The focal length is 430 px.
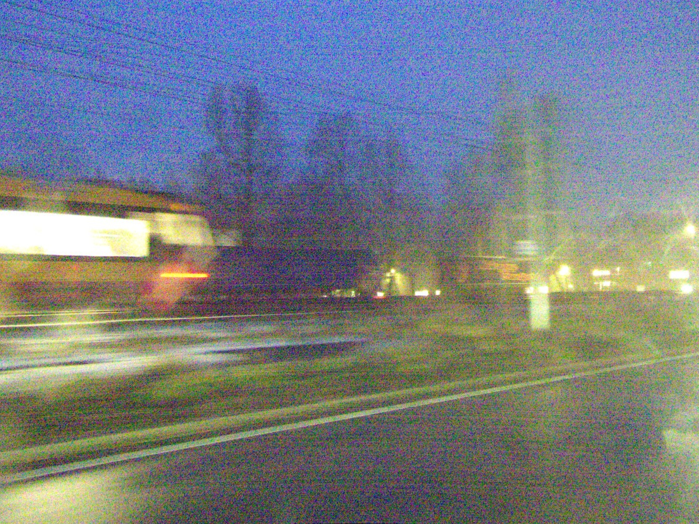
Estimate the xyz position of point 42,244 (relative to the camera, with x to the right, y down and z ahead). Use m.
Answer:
(-8.08, -0.43, 11.52)

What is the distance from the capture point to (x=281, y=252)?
30.7m

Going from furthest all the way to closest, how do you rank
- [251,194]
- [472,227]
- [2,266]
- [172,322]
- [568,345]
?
[472,227] → [251,194] → [2,266] → [172,322] → [568,345]

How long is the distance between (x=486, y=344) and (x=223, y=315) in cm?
552

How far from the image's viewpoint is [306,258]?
104 ft

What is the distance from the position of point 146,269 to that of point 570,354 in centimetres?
1125

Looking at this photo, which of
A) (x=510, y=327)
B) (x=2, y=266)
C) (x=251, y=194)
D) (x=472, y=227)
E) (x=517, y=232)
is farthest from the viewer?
(x=472, y=227)

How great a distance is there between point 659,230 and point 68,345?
2124 centimetres

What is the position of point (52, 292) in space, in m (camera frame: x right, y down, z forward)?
(-7.91, 0.79, 11.67)

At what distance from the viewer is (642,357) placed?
7336 millimetres

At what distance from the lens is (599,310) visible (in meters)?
12.2

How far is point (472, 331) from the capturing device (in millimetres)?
8662

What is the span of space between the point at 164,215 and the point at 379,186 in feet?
120

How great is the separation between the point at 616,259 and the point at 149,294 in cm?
1903

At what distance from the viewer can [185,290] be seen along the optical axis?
1338cm

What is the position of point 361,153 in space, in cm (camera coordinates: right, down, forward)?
(5, -37, 153)

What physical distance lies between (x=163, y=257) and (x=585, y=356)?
37.0ft

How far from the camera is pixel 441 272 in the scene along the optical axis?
39.9 m

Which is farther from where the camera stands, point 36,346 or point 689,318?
point 689,318

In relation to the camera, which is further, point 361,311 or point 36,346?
point 361,311

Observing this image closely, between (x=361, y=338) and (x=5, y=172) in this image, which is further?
(x=5, y=172)

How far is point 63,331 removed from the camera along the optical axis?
24.1 ft

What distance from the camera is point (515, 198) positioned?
33.2 feet
